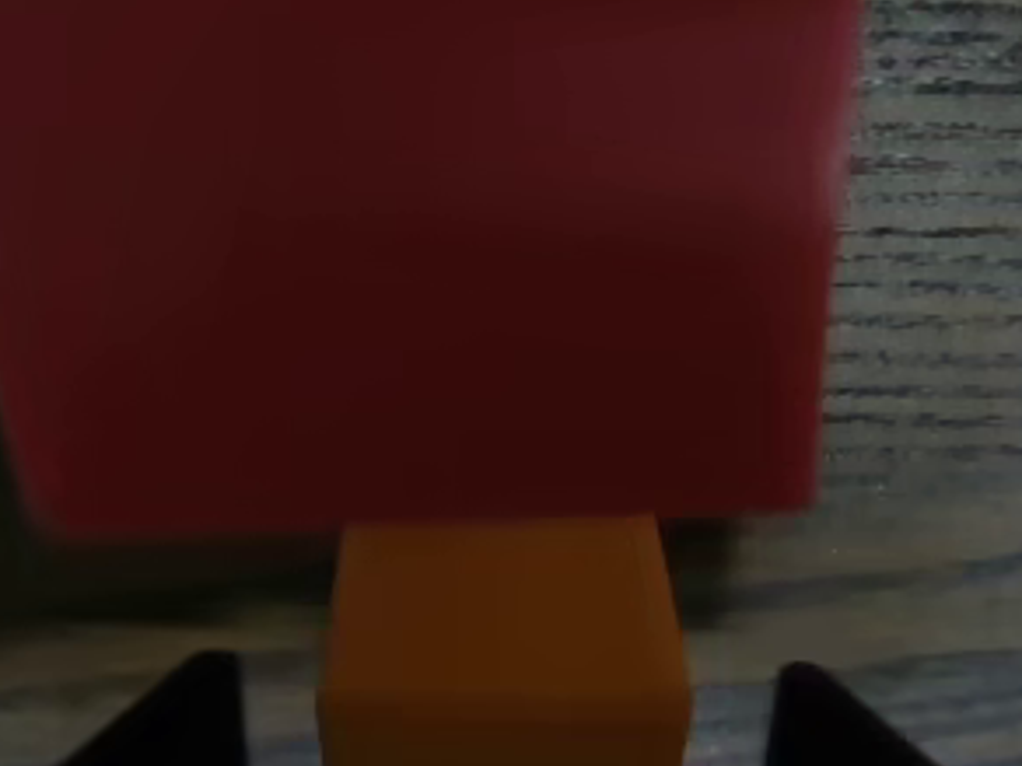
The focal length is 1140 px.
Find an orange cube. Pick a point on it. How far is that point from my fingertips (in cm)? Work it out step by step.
Where the fingertips would meet: at (492, 730), depth ≈ 9.6 cm
Orange cube: at (502, 687), depth ≈ 7.8 cm
Ahead = object depth − fingertip depth = 7.8 − 9.6 = -1.8 cm
Right of the fingertips ≈ 0.1 cm
Down from the fingertips ≈ -1.0 cm
Total distance = √(ahead² + right² + down²) = √((-1.8)² + 0.1² + (-1.0)²) = 2.1 cm
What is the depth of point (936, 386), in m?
0.10
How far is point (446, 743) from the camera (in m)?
0.08
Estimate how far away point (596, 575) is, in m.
0.09
